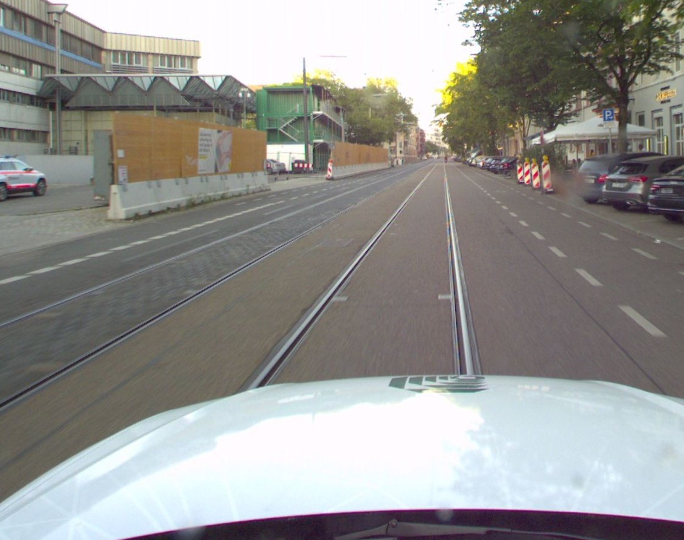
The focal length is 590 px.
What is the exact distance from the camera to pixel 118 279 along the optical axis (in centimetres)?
860

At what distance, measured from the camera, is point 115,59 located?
67.3 m

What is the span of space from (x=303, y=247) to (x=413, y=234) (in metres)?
2.26

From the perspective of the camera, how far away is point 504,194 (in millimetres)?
22430

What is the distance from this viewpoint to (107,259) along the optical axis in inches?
410

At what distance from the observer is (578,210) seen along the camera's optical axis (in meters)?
15.8

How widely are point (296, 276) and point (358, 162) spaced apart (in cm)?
5200

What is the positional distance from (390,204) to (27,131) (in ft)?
148

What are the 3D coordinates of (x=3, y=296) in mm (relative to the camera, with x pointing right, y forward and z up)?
(-3993, 7980, -226)

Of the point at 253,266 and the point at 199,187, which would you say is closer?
the point at 253,266

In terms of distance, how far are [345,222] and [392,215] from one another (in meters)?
1.90

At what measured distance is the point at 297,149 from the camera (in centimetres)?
5593

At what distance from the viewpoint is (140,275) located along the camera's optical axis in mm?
8772

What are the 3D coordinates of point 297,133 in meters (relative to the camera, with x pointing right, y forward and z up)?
(-4.36, 60.65, 14.07)

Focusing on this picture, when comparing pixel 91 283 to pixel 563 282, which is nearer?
pixel 563 282

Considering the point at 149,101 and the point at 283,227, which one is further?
the point at 149,101

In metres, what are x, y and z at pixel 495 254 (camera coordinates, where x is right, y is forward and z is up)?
(2.39, 8.83, 0.22)

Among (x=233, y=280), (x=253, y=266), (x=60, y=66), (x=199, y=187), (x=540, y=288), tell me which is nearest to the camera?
(x=540, y=288)

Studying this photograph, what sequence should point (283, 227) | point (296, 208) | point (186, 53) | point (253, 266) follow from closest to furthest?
point (253, 266) → point (283, 227) → point (296, 208) → point (186, 53)

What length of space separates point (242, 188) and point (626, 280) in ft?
72.1

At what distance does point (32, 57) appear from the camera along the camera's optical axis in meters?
52.2

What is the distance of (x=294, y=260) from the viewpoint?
926cm

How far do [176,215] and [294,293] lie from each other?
522 inches
